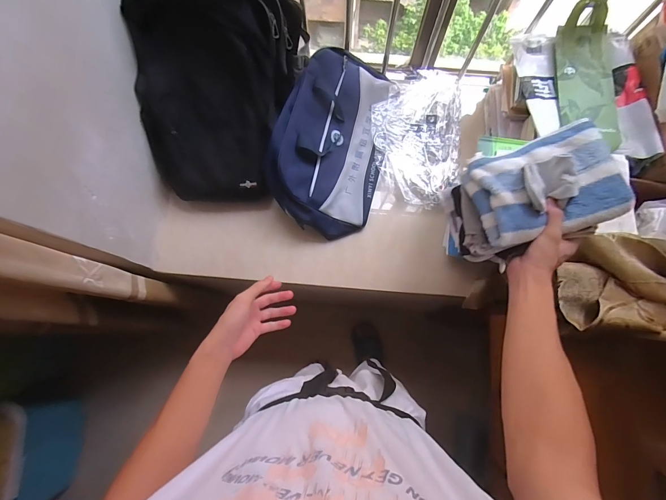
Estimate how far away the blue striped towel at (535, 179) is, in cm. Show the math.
Edges: (477, 214), (616, 161)
Real span ≈ 22.6 cm
Span in pixels = √((616 - 477)² + (214 - 161)²) = 149 px
Focal length ≈ 330 px
Depth = focal length × real span / span in pixels = 330 × 22.6 / 149 = 50.1 cm
